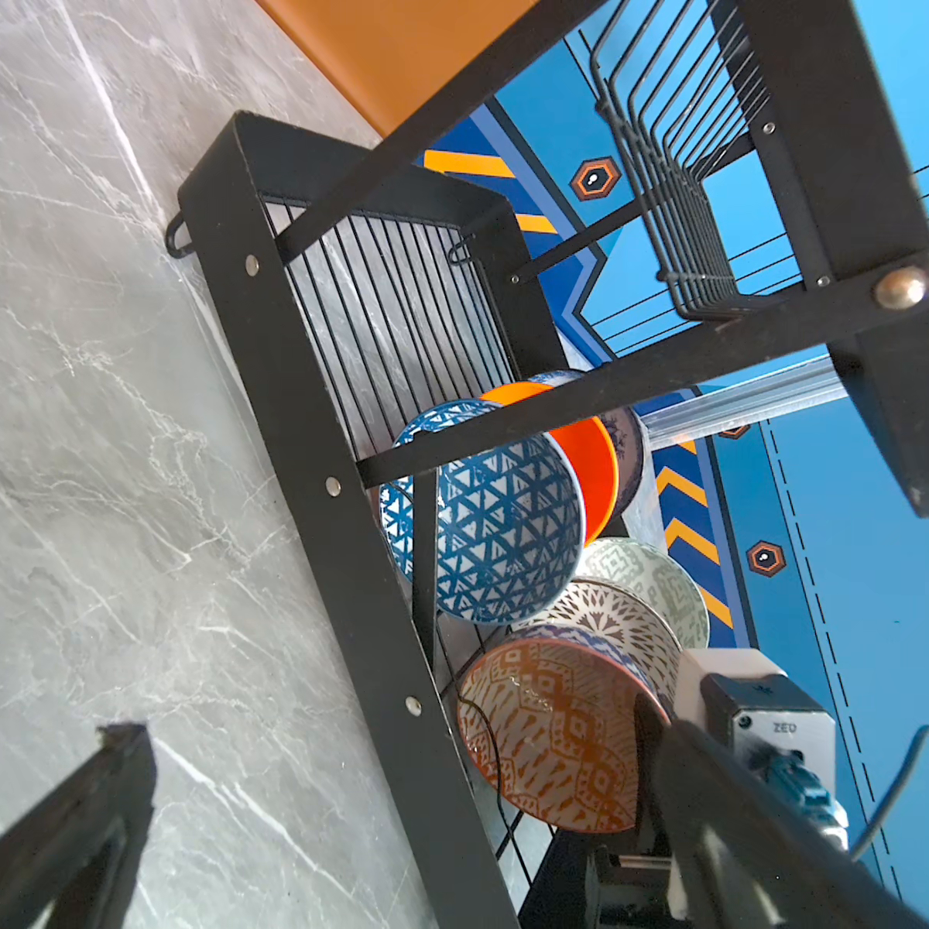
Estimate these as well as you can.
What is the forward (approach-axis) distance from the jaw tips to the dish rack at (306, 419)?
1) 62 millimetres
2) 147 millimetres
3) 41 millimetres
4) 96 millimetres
2
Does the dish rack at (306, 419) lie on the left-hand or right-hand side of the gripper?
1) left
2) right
1
